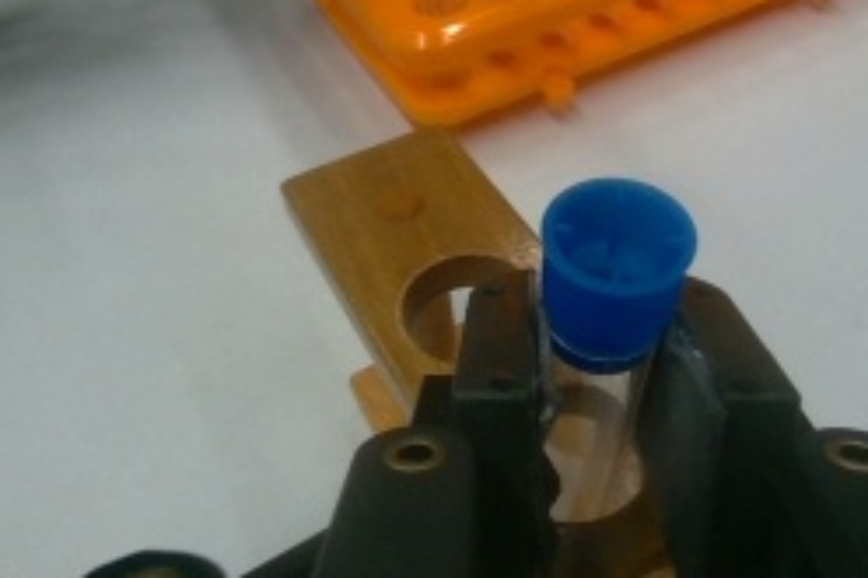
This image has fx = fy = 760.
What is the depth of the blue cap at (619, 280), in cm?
7.9
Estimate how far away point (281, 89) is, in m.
0.302
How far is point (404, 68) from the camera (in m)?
0.248
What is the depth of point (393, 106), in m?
0.293
